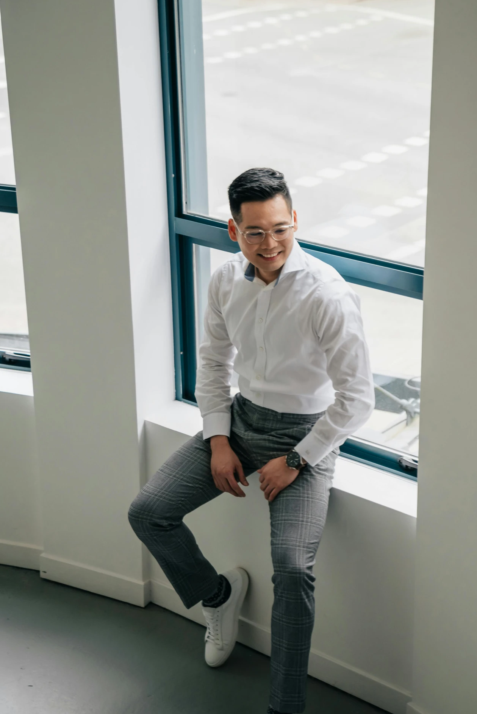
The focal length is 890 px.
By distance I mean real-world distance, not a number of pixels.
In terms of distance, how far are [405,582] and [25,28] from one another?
2126 millimetres

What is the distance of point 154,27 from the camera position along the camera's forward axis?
9.56 ft

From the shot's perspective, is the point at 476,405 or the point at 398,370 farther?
the point at 398,370

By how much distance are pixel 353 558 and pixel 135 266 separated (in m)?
1.19

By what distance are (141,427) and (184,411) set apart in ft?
0.55

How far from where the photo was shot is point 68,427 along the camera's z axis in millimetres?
3274

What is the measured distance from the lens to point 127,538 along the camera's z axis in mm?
3275

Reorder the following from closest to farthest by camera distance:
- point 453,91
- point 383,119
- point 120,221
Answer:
point 453,91
point 383,119
point 120,221

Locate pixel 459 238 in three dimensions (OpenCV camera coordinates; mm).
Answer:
(537, -289, 2158)

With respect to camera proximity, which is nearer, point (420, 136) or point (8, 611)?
point (420, 136)

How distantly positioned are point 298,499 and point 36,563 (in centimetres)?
146

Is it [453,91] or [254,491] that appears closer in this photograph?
[453,91]

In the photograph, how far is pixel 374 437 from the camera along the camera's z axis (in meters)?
2.82

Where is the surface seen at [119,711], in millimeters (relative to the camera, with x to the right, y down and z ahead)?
(-375, 1115, 2781)

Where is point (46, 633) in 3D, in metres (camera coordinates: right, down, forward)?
(-0.68, 0.98, 3.16)

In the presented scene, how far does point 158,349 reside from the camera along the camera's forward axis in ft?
10.4

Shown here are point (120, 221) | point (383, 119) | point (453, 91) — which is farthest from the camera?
point (120, 221)

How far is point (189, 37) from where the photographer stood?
2941 millimetres

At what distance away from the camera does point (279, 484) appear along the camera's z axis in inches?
101

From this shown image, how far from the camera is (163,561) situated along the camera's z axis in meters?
2.81

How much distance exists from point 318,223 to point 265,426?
2.14ft

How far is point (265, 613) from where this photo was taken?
3007mm

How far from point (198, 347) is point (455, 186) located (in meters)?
1.30
